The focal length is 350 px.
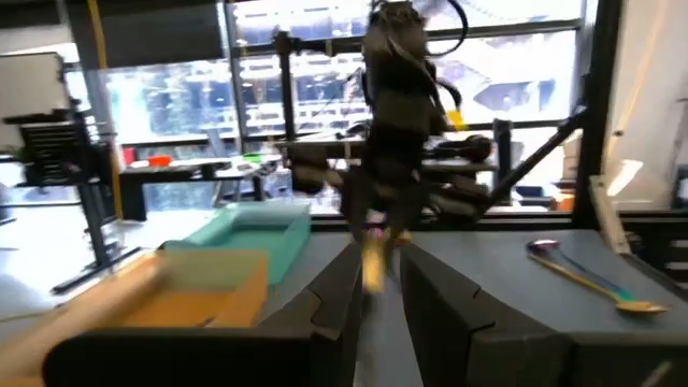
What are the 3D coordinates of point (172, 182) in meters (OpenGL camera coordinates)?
(-1.084, 0.092, -2.150)

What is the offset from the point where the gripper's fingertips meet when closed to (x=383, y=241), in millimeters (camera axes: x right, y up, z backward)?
(21, -19, -193)

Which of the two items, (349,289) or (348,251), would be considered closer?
(349,289)

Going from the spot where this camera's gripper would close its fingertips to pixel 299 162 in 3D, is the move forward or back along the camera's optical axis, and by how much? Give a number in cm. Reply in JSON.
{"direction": "forward", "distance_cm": 21.4}

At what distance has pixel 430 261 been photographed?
0.298 feet

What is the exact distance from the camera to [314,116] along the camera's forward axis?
3.078 metres

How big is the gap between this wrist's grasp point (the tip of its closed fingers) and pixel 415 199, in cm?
21.0

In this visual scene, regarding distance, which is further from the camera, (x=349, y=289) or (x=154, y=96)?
(x=154, y=96)

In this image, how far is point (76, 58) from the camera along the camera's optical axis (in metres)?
3.215

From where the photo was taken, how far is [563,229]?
68.2 centimetres

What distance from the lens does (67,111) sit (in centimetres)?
196.0

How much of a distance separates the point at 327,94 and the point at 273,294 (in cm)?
271.3

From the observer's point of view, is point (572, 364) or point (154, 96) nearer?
point (572, 364)

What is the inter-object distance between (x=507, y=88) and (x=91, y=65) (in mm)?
3871

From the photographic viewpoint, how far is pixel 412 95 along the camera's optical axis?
330 millimetres

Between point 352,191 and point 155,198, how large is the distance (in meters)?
3.576

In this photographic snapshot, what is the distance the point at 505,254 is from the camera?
0.594m

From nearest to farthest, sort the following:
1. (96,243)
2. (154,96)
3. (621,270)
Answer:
(621,270)
(96,243)
(154,96)

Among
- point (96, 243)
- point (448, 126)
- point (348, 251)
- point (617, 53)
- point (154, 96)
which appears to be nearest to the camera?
point (348, 251)

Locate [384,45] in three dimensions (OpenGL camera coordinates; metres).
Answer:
(0.034, 0.140, -0.321)

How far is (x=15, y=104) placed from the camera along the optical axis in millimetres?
2045

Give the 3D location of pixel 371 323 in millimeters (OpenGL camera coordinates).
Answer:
(30, -155, -428)

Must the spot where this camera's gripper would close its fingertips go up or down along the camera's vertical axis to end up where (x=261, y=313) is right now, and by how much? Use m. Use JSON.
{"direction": "down", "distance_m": 0.134}

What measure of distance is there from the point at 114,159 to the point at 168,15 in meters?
1.724

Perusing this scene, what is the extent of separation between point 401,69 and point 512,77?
10.840 ft

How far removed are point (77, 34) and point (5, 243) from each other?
6.770ft

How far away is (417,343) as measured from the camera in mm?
87
